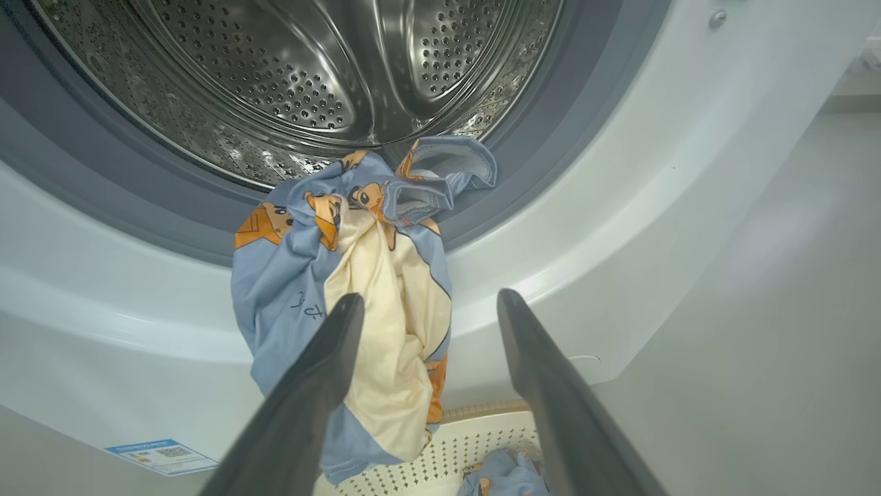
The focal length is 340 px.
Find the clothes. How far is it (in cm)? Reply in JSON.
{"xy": [289, 289], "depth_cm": 18.4}
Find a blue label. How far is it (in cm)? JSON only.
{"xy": [162, 455], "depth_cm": 31.3}
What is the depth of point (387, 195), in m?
0.19
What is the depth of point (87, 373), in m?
0.21
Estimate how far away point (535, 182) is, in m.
0.20
